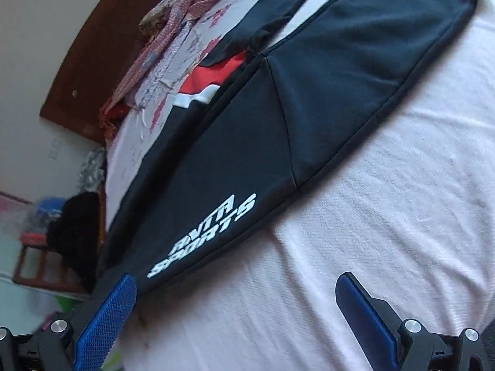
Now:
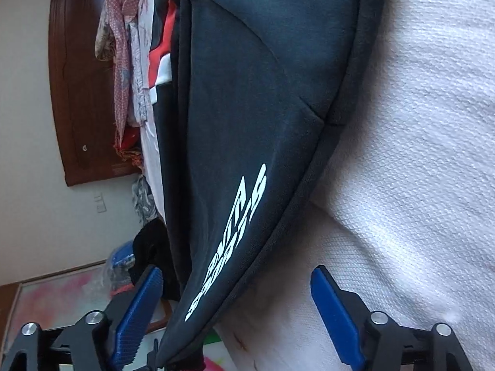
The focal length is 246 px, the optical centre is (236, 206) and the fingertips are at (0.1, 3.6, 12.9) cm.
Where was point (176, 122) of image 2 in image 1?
[189, 133]
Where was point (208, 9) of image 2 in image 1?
[267, 83]
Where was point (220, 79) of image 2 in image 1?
[243, 129]
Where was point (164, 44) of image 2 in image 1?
[219, 76]
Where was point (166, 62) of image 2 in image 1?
[213, 90]
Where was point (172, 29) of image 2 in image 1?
[232, 71]
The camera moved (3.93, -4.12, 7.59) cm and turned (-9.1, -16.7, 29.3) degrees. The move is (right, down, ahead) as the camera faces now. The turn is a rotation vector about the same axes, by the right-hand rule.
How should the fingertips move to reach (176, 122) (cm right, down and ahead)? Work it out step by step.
In image 1: (189, 133)
Lens distortion: small
With the camera's turn undone = (189, 133) rotated by (9.1, 16.7, -29.3) degrees = (218, 109)
Shift in x = 218 - 176 = 42 px
Pixels from centre = 218 - 236 = -18 px
Depth = (focal length * move right - pixels from centre * move ahead) / shift = (246 * 3.93 - (-18) * 7.59) / 42 = (966.78 - (-136.62)) / 42 = 1103.4 / 42 = 26.3 cm
Right of the camera: about -6.8 cm
Down from the camera: about -9.6 cm
From the fingertips = (right, down, depth) - fingertips = (-6.8, -9.6, 26.3) - (0.1, 3.6, 12.9) = (-6.9, -13.2, 13.4) cm
Is that point where the fingertips would close? no
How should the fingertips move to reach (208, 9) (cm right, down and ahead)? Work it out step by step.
In image 1: (267, 83)
Lens distortion: significant, but it mostly cancels in the depth
With the camera's turn undone = (267, 83) rotated by (9.1, 16.7, -29.3) degrees = (261, 5)
Shift in x = 261 - 208 = 53 px
Pixels from centre = 261 - 236 = 25 px
Depth = (focal length * move right - pixels from centre * move ahead) / shift = (246 * 3.93 - 25 * 7.59) / 53 = (966.78 - 189.75) / 53 = 777.03 / 53 = 14.7 cm
Right of the camera: about -2.2 cm
Down from the camera: about -15.7 cm
From the fingertips = (right, down, depth) - fingertips = (-2.2, -15.7, 14.7) - (0.1, 3.6, 12.9) = (-2.3, -19.3, 1.8) cm
Is that point where the fingertips would close? no
